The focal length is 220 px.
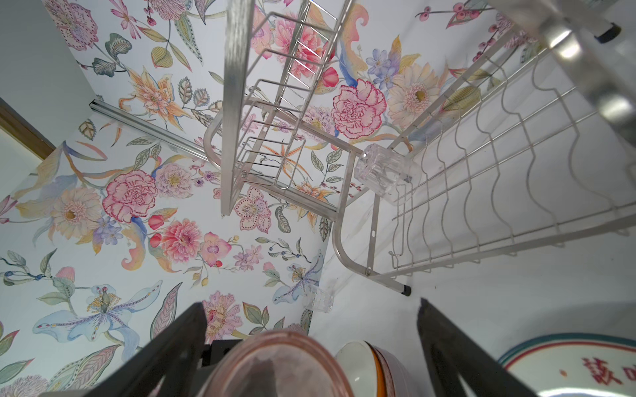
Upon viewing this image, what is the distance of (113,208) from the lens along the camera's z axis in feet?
2.289

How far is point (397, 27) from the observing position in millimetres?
387

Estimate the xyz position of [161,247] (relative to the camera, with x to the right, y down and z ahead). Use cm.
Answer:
(-46.6, 17.7, 70.3)

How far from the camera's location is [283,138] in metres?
0.692

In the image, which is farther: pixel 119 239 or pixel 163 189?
pixel 163 189

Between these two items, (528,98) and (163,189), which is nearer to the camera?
(528,98)

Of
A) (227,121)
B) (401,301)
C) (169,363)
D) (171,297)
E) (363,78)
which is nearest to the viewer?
(169,363)

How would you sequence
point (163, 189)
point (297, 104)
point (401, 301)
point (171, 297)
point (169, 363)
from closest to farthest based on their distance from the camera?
point (169, 363), point (401, 301), point (297, 104), point (171, 297), point (163, 189)

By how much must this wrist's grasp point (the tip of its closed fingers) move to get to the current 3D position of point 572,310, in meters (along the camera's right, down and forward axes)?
(0.231, 0.050, 0.101)

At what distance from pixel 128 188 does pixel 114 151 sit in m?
0.138

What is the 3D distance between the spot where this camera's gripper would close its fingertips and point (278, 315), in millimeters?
744

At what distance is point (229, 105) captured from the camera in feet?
0.461

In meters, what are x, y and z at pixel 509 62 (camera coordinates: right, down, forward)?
(0.332, -0.194, 0.367)

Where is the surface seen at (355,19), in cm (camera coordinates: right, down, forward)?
(8.2, -28.0, 39.5)

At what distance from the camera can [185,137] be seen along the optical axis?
2.713 ft

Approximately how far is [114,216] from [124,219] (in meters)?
0.028

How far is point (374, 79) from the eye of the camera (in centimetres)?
46.8

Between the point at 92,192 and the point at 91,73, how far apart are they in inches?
13.65

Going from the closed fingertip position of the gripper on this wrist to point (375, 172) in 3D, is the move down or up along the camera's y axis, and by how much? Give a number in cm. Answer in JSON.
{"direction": "up", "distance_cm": 7.5}

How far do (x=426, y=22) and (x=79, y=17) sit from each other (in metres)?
0.796

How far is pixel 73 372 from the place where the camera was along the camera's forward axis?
0.546 m

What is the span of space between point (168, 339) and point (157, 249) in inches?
30.27

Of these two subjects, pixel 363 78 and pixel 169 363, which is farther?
pixel 363 78

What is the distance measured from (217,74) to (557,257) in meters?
0.683

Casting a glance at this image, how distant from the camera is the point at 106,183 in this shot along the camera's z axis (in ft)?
2.353

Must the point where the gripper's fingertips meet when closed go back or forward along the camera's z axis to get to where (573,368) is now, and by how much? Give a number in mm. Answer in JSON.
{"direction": "forward", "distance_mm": 71}

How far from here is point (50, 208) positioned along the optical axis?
2.117ft
